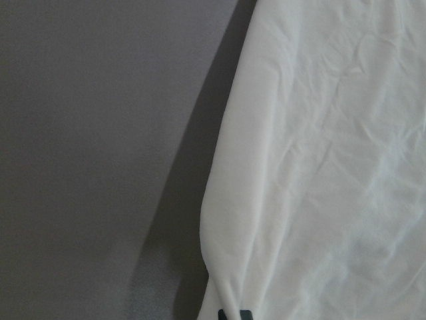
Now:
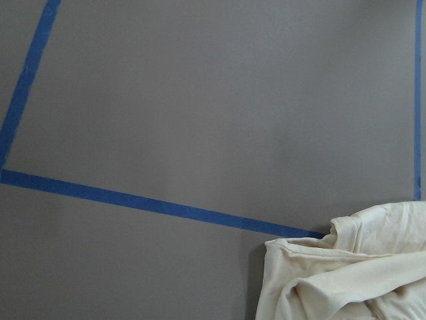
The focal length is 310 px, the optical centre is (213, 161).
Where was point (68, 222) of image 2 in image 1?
out of view
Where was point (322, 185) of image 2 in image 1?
out of view
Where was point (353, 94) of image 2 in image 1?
out of view
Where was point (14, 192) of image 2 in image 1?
out of view
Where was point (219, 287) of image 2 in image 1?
out of view
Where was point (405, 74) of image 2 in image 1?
out of view
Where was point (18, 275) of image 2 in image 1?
out of view
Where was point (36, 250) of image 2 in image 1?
out of view
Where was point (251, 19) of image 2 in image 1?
out of view
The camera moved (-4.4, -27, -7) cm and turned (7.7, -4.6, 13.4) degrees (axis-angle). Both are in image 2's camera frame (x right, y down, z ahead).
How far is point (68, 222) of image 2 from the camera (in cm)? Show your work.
Same point in image 1: out of view, so can't triangulate
Estimated depth ≈ 22.1 cm
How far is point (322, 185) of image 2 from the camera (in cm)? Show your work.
Same point in image 1: out of view, so can't triangulate
Estimated depth ≈ 30.0 cm
